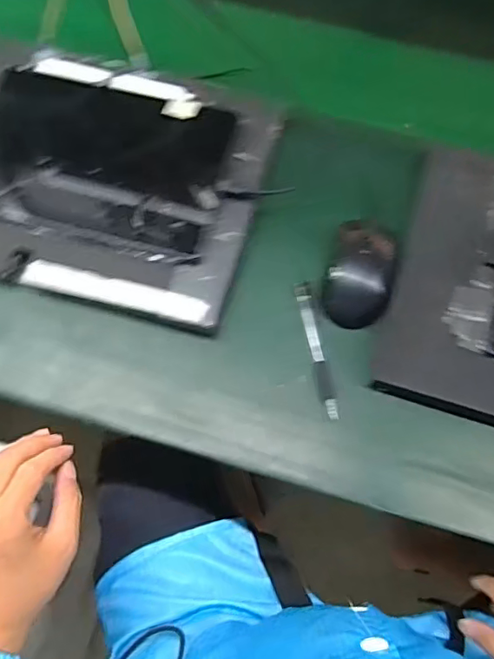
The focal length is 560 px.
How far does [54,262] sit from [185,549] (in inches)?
13.27

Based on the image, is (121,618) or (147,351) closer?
(147,351)

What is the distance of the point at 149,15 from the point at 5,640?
565 millimetres

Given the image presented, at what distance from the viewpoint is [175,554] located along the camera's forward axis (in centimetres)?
60.1

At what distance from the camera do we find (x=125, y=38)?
22.26 inches

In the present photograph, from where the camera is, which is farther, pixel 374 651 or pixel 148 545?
pixel 148 545

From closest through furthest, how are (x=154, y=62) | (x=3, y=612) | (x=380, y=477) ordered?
1. (x=3, y=612)
2. (x=380, y=477)
3. (x=154, y=62)

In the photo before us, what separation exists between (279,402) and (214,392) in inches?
2.41

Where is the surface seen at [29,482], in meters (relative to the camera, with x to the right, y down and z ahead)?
(-0.158, 0.111, 0.399)

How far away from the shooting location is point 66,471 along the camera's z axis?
1.424 ft

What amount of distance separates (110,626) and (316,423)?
0.328 meters

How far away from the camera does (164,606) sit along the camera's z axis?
0.575 m

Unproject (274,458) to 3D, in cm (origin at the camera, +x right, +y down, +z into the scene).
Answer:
(2.4, 11.4, 48.5)

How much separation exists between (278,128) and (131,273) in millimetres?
209

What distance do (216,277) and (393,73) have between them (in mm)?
383

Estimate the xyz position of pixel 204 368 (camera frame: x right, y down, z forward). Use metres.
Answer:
(-0.040, 0.037, 0.514)

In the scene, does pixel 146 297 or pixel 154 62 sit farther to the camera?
pixel 154 62

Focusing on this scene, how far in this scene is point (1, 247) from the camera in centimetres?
52.3

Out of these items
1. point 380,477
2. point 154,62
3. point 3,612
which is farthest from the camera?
point 154,62

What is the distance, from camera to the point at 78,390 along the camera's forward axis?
517 mm

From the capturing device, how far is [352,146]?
1.913 ft

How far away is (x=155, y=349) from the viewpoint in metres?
0.519

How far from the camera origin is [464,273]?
52.0 cm
